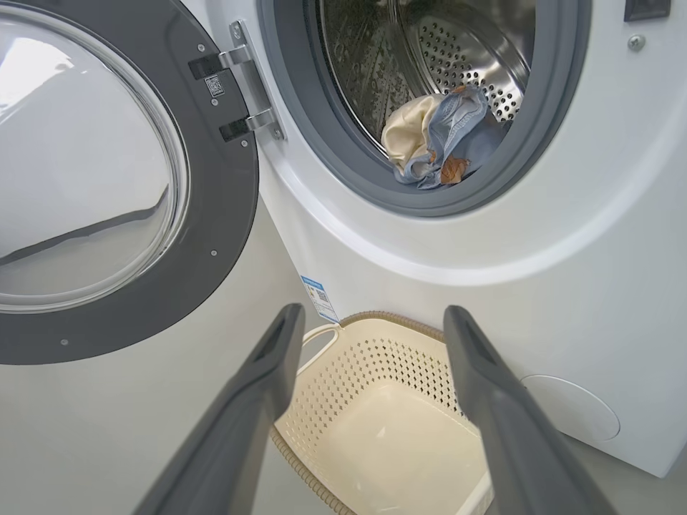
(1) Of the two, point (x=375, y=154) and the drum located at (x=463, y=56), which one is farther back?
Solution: the drum located at (x=463, y=56)
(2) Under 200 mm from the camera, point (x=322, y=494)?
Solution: no
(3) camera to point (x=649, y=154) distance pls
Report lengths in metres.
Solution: 0.191 m
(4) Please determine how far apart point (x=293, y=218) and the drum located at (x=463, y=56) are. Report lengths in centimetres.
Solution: 37.4 cm
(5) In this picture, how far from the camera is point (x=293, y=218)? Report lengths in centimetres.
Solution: 53.4 cm
